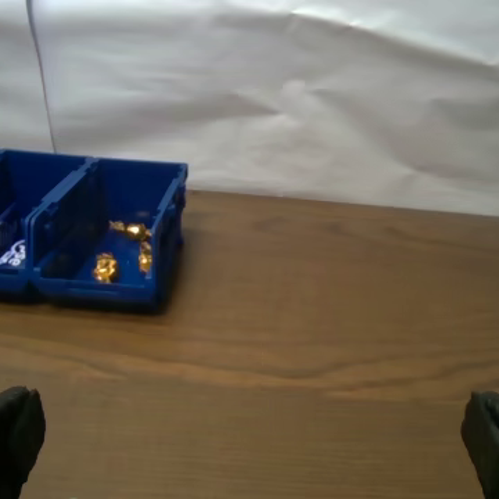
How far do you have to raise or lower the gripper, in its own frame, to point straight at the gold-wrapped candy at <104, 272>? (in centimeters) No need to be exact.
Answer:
14 cm down.
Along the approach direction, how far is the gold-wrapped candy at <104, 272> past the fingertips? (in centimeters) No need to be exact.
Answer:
Approximately 28 cm.
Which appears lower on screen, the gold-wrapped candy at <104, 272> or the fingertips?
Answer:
The fingertips.
